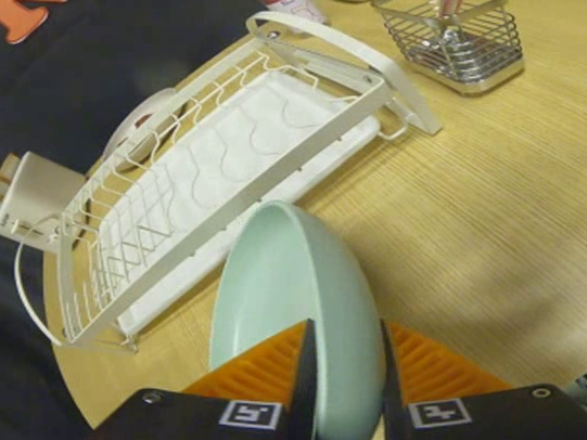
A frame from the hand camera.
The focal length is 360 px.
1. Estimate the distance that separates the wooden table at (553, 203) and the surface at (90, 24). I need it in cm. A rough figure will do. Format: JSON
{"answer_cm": 79}
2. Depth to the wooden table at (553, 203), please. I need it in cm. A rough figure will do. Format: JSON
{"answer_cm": 17}
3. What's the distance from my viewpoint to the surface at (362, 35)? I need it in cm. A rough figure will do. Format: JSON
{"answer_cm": 42}
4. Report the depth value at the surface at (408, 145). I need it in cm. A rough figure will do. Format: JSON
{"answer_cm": 26}
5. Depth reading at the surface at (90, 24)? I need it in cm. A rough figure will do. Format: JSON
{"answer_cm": 51}
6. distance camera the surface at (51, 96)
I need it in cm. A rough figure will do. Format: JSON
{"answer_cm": 59}
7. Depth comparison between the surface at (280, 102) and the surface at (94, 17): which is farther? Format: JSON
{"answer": "surface at (94, 17)"}
